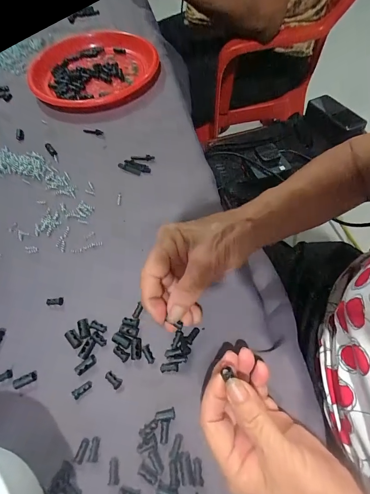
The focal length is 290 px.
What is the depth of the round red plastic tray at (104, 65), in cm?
51.3
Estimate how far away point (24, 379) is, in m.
0.268
